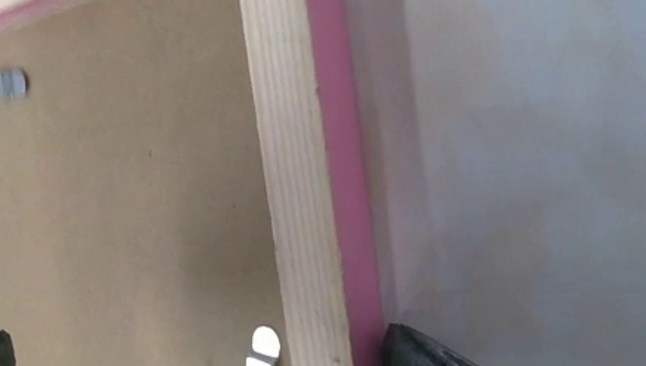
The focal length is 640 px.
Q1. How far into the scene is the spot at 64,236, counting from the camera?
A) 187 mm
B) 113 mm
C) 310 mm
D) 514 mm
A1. A) 187 mm

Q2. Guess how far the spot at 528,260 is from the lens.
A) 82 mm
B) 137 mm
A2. B) 137 mm

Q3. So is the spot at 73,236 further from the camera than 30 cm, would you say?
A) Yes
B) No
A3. B) No

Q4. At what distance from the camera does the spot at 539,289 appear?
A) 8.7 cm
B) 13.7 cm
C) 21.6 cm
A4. B) 13.7 cm

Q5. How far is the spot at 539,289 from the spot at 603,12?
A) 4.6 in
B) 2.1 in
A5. B) 2.1 in

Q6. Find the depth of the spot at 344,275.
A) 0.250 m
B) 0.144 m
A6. B) 0.144 m

